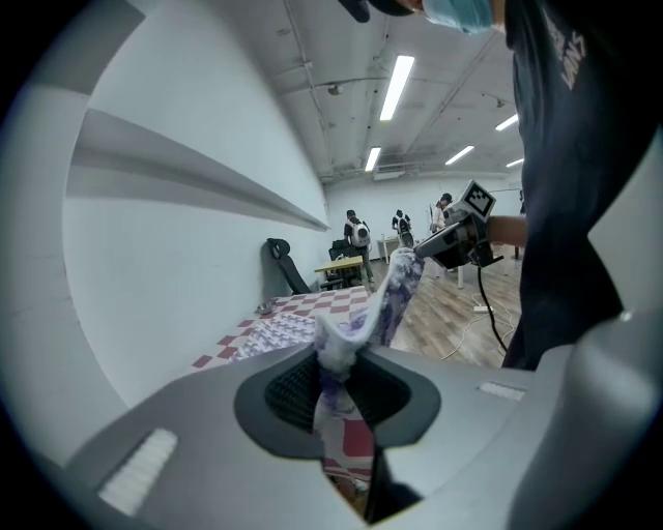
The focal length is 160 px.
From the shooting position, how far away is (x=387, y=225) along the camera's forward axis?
17.189 ft

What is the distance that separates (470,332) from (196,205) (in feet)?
7.44

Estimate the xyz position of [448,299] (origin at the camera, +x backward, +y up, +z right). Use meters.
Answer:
(-1.878, -0.520, 1.648)

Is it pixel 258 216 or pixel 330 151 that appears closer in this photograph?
pixel 258 216

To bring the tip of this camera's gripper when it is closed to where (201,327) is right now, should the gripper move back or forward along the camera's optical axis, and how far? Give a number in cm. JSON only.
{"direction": "forward", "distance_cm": 37.2}

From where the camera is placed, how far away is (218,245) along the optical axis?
2.198ft

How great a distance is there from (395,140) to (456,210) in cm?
476.2

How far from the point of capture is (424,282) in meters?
2.75

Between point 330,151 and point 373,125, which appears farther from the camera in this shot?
point 330,151

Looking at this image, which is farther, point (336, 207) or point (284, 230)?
point (336, 207)

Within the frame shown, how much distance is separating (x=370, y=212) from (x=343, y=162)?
6.345 ft

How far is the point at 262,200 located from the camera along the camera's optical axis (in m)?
1.19

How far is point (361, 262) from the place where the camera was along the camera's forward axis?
6.518ft

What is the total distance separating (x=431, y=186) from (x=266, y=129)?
6.09m

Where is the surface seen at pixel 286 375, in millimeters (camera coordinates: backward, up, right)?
(-66, -56, -22)

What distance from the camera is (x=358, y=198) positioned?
527.9 centimetres

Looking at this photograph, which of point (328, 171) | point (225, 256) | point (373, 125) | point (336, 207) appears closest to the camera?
point (225, 256)

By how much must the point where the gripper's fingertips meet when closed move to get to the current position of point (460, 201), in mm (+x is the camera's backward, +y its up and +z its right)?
(-123, 170, 234)

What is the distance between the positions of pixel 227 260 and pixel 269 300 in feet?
1.21

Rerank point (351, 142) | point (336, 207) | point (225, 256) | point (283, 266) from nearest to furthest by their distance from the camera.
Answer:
point (225, 256)
point (283, 266)
point (351, 142)
point (336, 207)

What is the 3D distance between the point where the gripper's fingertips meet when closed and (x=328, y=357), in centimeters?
2.4

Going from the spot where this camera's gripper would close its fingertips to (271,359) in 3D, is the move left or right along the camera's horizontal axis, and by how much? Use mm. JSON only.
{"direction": "left", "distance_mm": 40}

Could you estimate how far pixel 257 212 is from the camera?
1097 mm

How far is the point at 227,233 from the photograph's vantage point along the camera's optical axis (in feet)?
2.46

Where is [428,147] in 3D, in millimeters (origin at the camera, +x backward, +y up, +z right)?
(-3797, 3673, 3069)

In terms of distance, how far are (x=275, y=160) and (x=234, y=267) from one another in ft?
3.41

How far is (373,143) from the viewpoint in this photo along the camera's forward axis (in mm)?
3511
